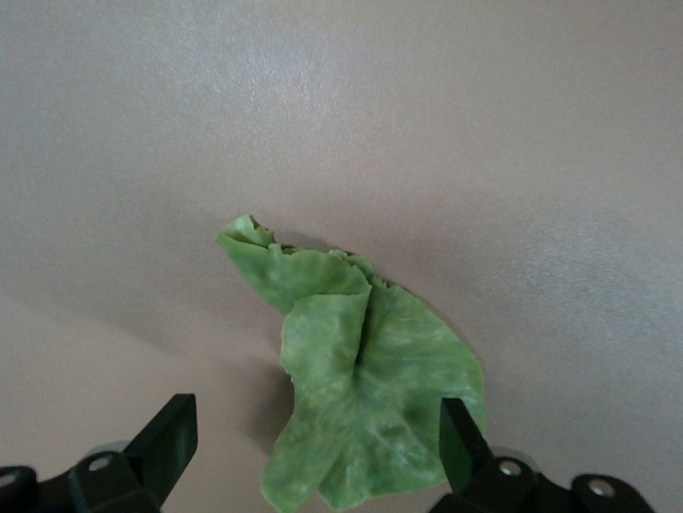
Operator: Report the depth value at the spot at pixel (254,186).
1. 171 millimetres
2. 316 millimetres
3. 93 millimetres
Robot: 1
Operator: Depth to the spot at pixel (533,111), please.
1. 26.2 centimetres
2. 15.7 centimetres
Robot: 2
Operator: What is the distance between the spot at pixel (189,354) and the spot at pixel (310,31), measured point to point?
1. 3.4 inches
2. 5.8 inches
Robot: 2
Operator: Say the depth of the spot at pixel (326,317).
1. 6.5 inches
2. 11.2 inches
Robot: 1
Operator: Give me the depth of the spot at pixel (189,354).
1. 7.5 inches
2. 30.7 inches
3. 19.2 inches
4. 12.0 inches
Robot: 1
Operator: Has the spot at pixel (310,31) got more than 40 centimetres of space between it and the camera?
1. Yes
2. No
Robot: 2
